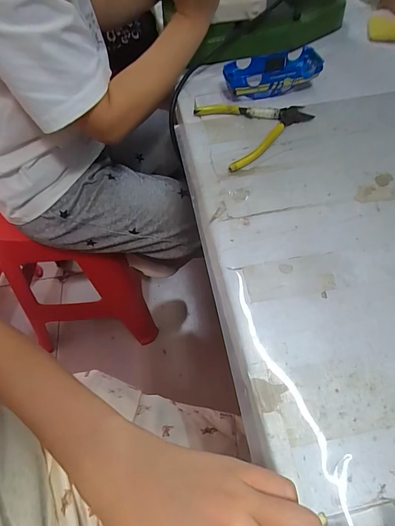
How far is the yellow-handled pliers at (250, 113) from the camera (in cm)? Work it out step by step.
Edge pixels: (195, 115), (314, 116)
True size across the view ~ 15.8 cm
Size in pixels = sqrt((314 - 195)**2 + (116 - 115)**2) = 119 px
Focal length ~ 340 px
Depth = focal length * true size / size in pixels = 340 * 15.8 / 119 = 45.1 cm
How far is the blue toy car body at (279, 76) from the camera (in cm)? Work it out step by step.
Edge pixels: (226, 84), (324, 64)
True size across the view ~ 14.4 cm
Size in pixels = sqrt((324 - 226)**2 + (84 - 64)**2) = 100 px
Depth = focal length * true size / size in pixels = 340 * 14.4 / 100 = 49.0 cm
